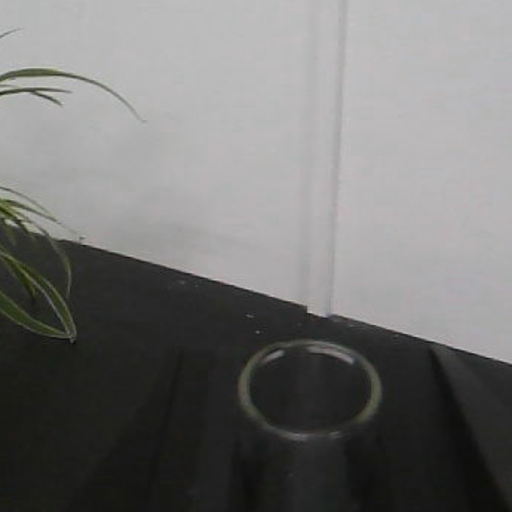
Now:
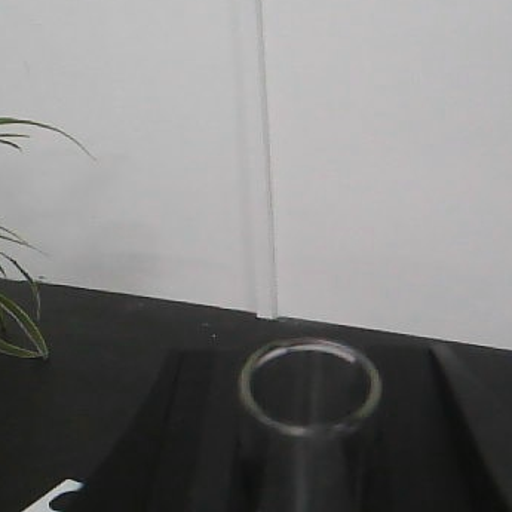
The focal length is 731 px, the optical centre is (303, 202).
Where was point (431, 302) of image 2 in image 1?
[509, 321]
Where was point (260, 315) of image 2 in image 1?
[311, 310]
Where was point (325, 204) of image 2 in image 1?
[396, 197]
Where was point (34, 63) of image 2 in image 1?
[84, 7]
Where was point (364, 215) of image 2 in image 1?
[440, 215]
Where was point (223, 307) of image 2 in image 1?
[270, 297]
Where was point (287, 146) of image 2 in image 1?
[357, 126]
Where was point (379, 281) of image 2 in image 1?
[450, 290]
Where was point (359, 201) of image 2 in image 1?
[436, 198]
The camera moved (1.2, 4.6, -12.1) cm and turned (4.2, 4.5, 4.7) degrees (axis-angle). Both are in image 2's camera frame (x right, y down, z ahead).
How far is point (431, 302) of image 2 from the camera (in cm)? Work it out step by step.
In image 1: (509, 321)
Lens distortion: small
Corrected for the turn = (509, 321) rotated by (-4.2, -4.5, -4.7) degrees = (462, 359)
Parallax in y = 359 - 302 = 57 px
Pixels from centre = 359 - 202 = 157 px
Depth = (focal length × move down - pixels from centre × move ahead) / parallax = (731 × 4.6 - 157 × (-12.1)) / 57 = (3362.6 - (-1899.7)) / 57 = 5262.3 / 57 = 92.3 cm
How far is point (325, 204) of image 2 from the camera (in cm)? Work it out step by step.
In image 1: (396, 197)
Lens distortion: small
Corrected for the turn = (396, 197) rotated by (-4.2, -4.5, -4.7) degrees = (340, 245)
Parallax in y = 245 - 204 = 41 px
Pixels from centre = 245 - 202 = 43 px
Depth = (focal length × move down - pixels from centre × move ahead) / parallax = (731 × 4.6 - 43 × (-12.1)) / 41 = (3362.6 - (-520.3)) / 41 = 3882.9 / 41 = 94.7 cm
